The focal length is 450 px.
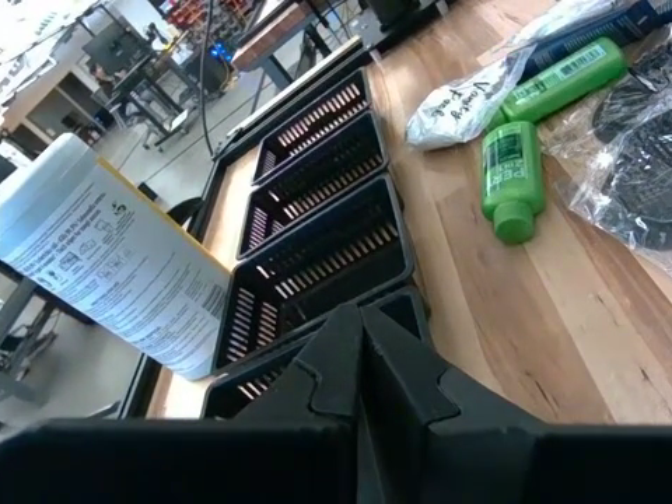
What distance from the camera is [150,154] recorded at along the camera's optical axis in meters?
5.449

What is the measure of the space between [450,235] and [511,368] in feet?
0.390

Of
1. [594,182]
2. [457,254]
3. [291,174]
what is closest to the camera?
[594,182]

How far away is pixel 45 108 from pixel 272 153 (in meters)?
5.328

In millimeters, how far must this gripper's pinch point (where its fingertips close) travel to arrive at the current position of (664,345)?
163

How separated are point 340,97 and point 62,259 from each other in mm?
359

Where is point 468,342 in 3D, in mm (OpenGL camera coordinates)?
(75, -52, -261)

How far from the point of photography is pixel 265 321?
0.371 m

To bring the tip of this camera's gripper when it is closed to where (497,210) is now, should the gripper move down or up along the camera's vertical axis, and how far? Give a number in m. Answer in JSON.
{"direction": "up", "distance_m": 0.046}

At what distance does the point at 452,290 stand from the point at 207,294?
203 millimetres

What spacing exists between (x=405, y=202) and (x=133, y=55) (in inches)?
220.38

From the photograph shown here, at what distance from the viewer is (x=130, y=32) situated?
189.41 inches

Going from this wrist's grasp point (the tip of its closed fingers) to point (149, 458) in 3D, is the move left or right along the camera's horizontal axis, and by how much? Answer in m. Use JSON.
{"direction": "left", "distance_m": 0.020}

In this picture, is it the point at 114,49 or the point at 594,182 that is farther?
the point at 114,49

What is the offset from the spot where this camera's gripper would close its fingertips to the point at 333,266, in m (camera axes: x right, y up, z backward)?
(-0.008, 0.008, -0.274)

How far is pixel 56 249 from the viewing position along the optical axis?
310mm

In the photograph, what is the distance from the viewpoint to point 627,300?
22.1cm

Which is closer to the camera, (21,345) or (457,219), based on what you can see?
(457,219)

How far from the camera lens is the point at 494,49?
469 millimetres

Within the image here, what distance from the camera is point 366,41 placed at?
2.267ft

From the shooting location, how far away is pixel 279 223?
477mm

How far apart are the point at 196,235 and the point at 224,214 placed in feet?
0.166

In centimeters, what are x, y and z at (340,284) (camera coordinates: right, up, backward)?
(0.4, -2.7, -36.9)

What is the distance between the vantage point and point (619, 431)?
0.115ft

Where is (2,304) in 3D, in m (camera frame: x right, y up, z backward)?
(-2.223, -0.349, -2.902)

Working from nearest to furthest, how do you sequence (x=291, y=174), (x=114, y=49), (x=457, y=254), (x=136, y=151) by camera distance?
(x=457, y=254) < (x=291, y=174) < (x=114, y=49) < (x=136, y=151)

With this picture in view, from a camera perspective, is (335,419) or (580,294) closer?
(335,419)
